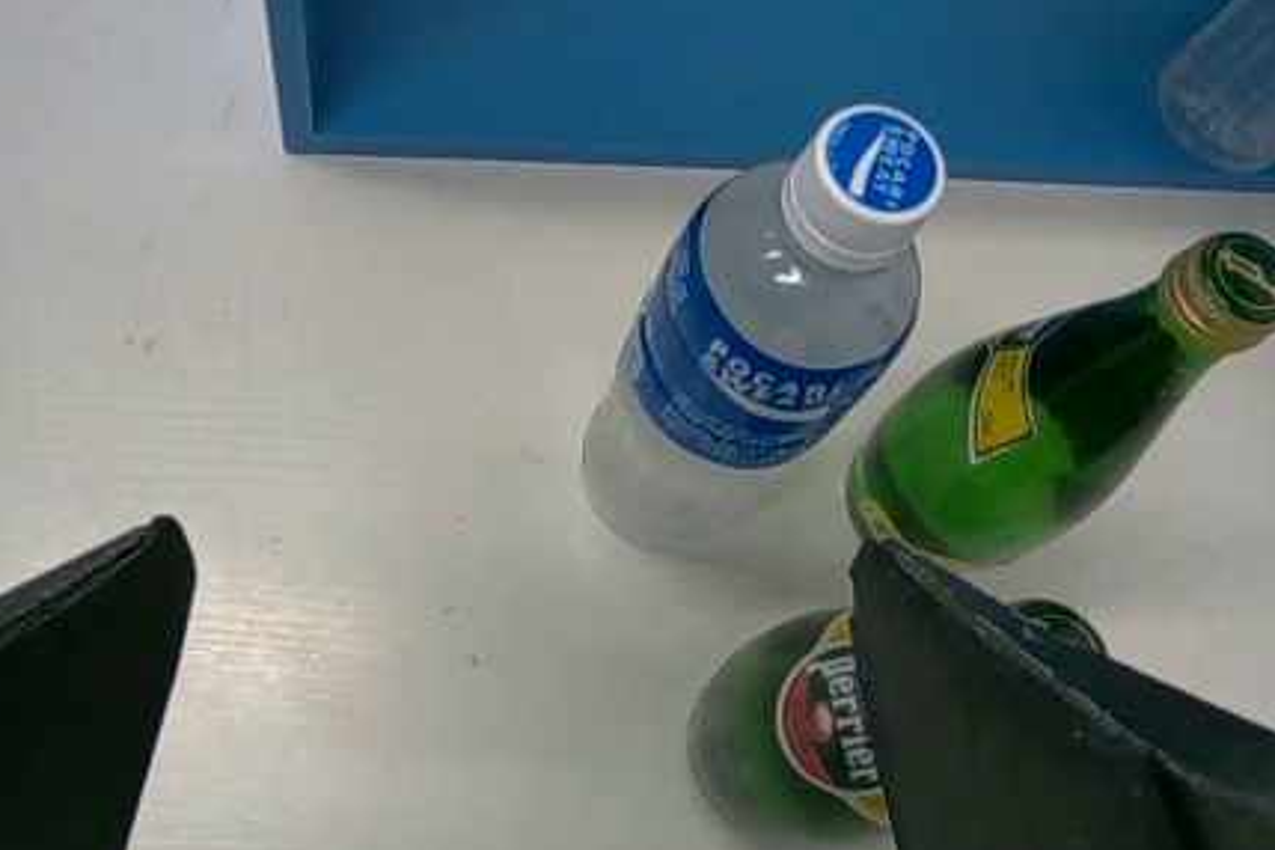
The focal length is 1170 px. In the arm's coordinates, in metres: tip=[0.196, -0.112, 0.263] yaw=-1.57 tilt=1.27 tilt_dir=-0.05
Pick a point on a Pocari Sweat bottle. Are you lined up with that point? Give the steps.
Pocari Sweat bottle: at (783, 298)
Spot straight below the gripper: (406, 759)
Error right in the picture ≈ 0.071 m
Error up in the picture ≈ 0.088 m
Picture right, in the arm's axes = (cos(yaw), sin(yaw)) = (cos(-1.57), sin(-1.57)) = (0.001, -1.000)
Picture up, in the arm's axes = (-sin(yaw), cos(yaw)) = (1.000, 0.001)
Move = error right * picture right + error up * picture up = 0.071 * (0.001, -1.000) + 0.088 * (1.000, 0.001) = (0.088, -0.071) m
New position = tip + move = (0.196, -0.112) + (0.088, -0.071) = (0.284, -0.183) m
Distance to move = sqrt(0.088^2 + (-0.071)^2) = 0.113 m
Lined up (within 0.02 m)? 0.113 >= 0.02, so no
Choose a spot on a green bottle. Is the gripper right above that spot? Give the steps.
Green bottle: at (783, 756)
Spot straight below the gripper: (406, 759)
Error right in the picture ≈ 0.095 m
Error up in the picture ≈ -0.005 m
Picture right, in the arm's axes = (cos(yaw), sin(yaw)) = (cos(-1.57), sin(-1.57)) = (0.001, -1.000)
Picture up, in the arm's axes = (-sin(yaw), cos(yaw)) = (1.000, 0.001)
Move = error right * picture right + error up * picture up = 0.095 * (0.001, -1.000) + (-0.005) * (1.000, 0.001) = (-0.005, -0.095) m
New position = tip + move = (0.196, -0.112) + (-0.005, -0.095) = (0.191, -0.207) m
Distance to move = sqrt((-0.005)^2 + (-0.095)^2) = 0.095 m
Lined up (within 0.02 m)? 0.095 >= 0.02, so no
